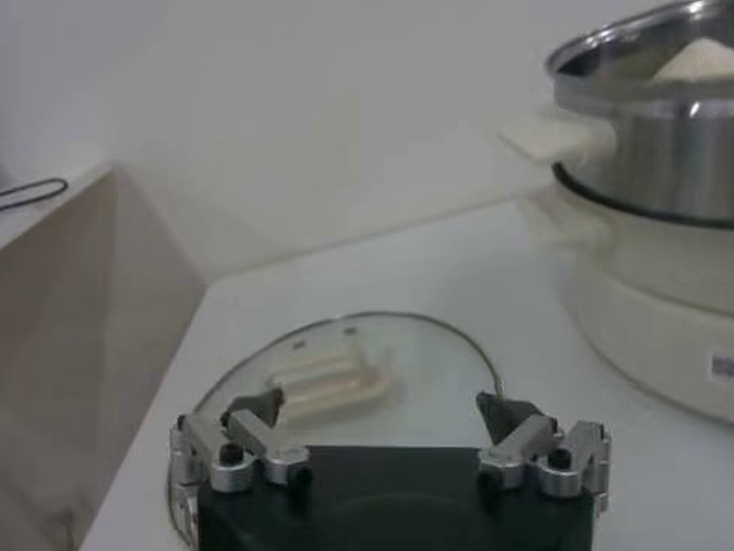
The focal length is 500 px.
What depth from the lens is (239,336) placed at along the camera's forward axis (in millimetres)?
565

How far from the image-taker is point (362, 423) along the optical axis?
400 millimetres

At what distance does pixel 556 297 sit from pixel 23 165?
2.209 feet

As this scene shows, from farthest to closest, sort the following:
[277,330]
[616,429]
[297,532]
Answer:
[277,330], [616,429], [297,532]

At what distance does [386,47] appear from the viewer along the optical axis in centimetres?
58.4

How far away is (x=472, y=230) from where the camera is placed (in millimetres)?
629

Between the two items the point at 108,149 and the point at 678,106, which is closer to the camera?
the point at 678,106

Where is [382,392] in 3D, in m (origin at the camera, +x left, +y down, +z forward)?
(-0.012, 0.091, 0.387)

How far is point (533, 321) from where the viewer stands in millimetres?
453

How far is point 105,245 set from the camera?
0.698 meters

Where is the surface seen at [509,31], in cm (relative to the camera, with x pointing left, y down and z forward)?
(-16.5, -28.3, 57.6)

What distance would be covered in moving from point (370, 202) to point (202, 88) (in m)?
0.252

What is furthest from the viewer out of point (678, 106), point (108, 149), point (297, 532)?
point (108, 149)

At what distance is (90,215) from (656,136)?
0.676 m

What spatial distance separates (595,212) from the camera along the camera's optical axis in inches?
12.23

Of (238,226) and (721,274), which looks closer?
(721,274)

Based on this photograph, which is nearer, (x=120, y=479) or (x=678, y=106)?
(x=678, y=106)

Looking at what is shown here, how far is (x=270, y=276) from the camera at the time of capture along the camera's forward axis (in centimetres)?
67.6

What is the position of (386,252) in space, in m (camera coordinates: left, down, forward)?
(-0.025, -0.030, 0.645)

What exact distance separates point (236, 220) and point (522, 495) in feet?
1.981

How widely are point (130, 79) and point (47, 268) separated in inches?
12.25

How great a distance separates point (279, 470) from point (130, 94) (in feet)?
1.965

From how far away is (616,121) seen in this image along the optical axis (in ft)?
0.883
